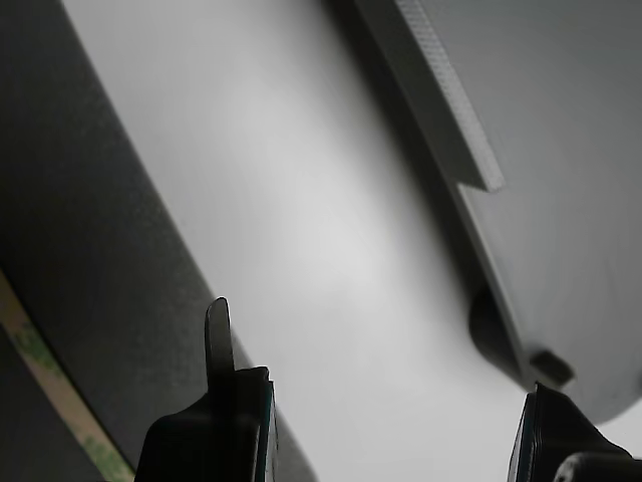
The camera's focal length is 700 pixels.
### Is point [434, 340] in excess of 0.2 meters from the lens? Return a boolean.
true

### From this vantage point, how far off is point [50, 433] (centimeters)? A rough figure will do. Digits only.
23

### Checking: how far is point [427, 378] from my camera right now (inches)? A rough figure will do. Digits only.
10

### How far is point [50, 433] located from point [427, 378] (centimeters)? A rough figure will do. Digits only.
15

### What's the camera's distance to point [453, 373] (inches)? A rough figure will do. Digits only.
11

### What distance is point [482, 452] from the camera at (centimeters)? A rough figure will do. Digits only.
28

